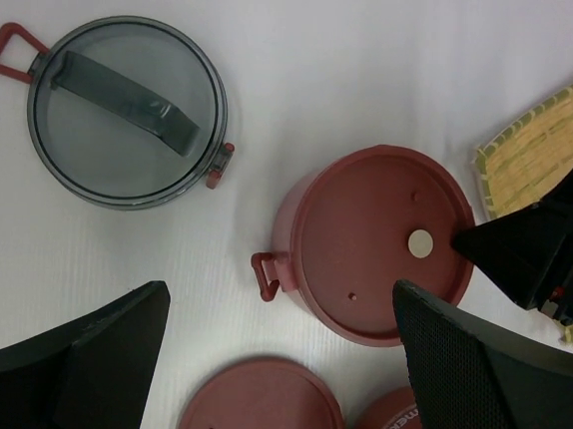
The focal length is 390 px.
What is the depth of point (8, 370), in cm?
6.7
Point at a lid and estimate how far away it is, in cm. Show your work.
Position in the image: (264, 419)
Edge pixels: (182, 418), (341, 418)
Size in the image = 341 − 182 = 159 px
True size ≈ 13.8 cm
Distance from the camera = focal length × true size / size in the image = 390 × 13.8 / 159 = 33.8 cm
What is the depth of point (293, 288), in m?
0.275
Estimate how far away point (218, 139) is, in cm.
28.5
